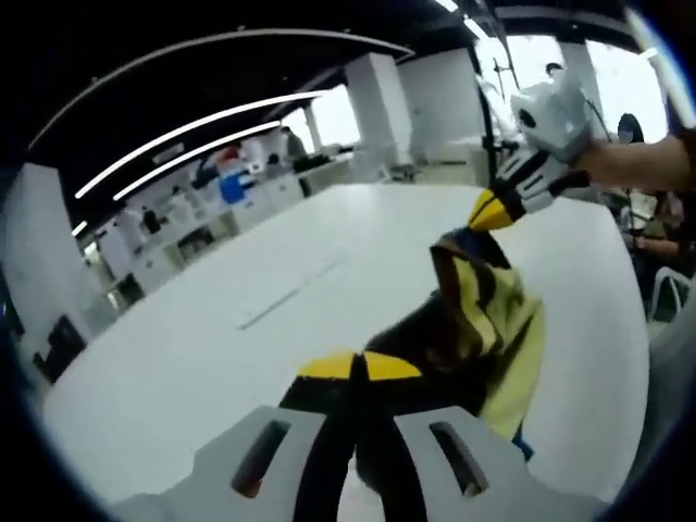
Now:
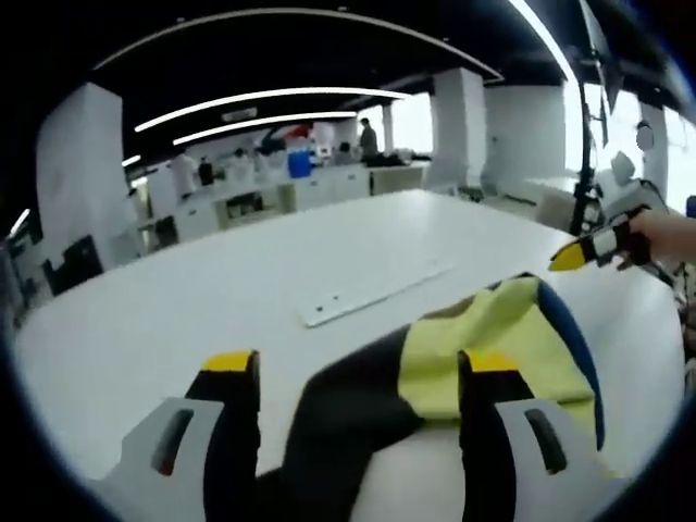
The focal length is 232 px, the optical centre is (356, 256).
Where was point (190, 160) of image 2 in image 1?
[133, 213]
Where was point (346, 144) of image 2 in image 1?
[274, 155]
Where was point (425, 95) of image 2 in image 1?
[341, 86]
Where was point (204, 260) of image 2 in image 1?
[167, 303]
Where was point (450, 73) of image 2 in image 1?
[360, 60]
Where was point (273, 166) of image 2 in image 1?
[208, 199]
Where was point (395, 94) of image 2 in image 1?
[311, 93]
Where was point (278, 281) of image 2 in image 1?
[221, 301]
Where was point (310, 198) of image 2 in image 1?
[251, 218]
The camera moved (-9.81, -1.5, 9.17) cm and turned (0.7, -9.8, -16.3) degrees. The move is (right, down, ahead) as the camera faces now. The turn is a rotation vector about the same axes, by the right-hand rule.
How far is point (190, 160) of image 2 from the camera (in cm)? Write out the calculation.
In image 1: (133, 213)
Lens distortion: too large to triangulate
Estimated depth ≈ 291.4 cm
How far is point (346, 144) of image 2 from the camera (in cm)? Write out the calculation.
In image 1: (274, 155)
Lens distortion: too large to triangulate
Estimated depth ≈ 397.3 cm
